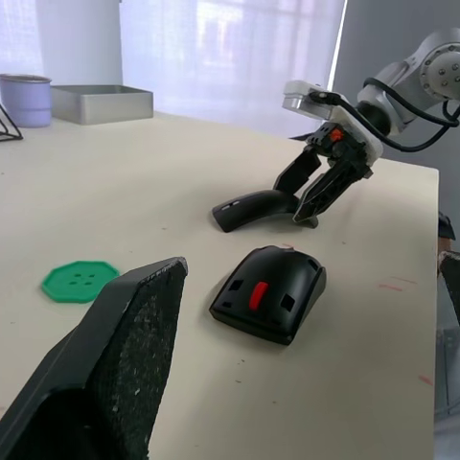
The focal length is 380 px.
<question>what's the real distance the mouse at 268,296 to the green disc at 77,282</question>
<answer>They're about 0.134 meters apart.</answer>
<question>Set the gripper width for the mouse at 268,296: how wide is it?</question>
<answer>0.060 meters</answer>
